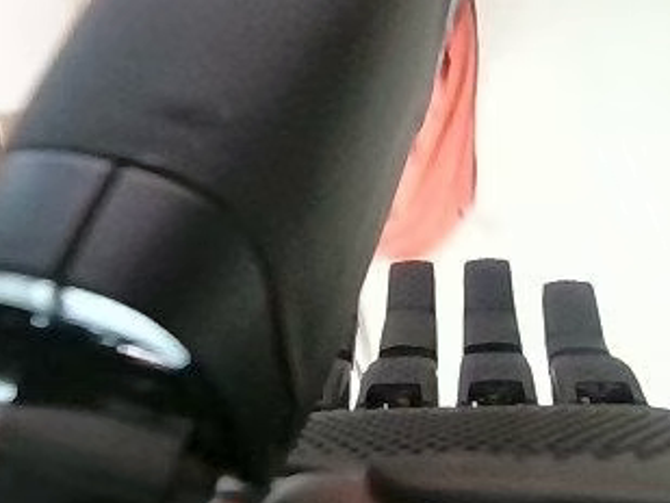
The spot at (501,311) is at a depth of 13.5 cm.
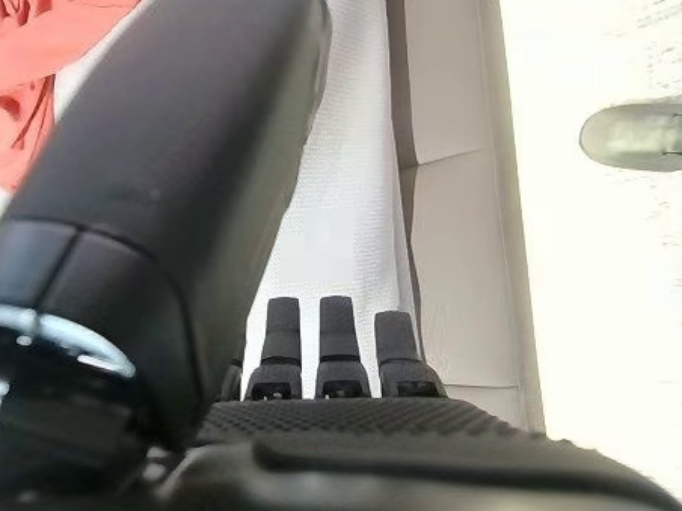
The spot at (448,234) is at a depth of 52.5 cm.
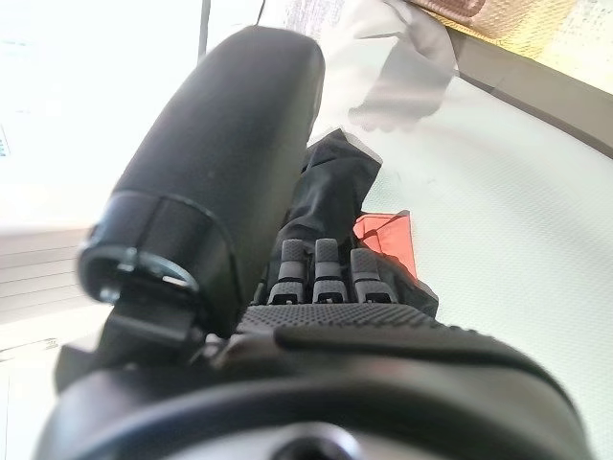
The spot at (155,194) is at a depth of 4.6 cm.
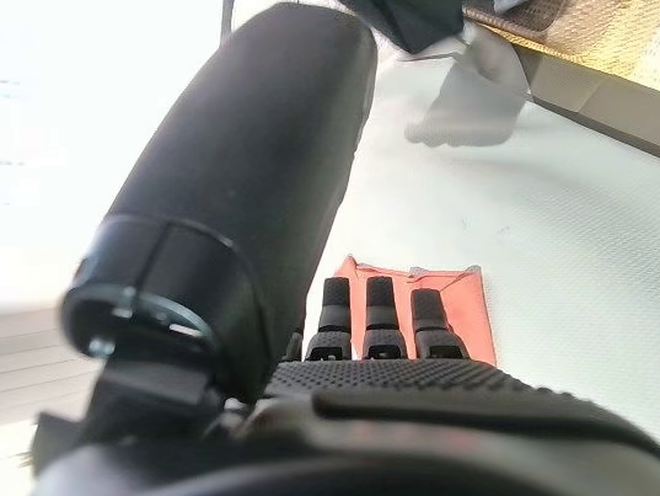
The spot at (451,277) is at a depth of 41.8 cm.
